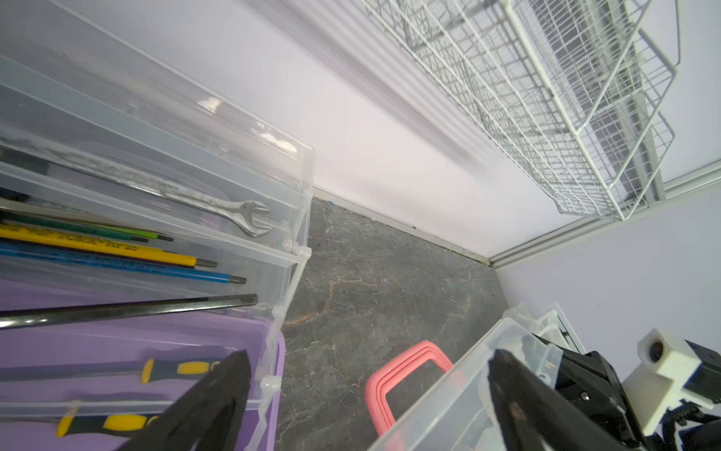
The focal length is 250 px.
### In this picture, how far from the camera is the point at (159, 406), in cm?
20.3

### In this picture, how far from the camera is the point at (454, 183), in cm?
50.5

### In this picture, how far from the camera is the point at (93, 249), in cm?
15.2

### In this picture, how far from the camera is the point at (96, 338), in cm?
19.7

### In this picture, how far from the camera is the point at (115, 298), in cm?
15.9

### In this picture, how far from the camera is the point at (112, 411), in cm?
18.6

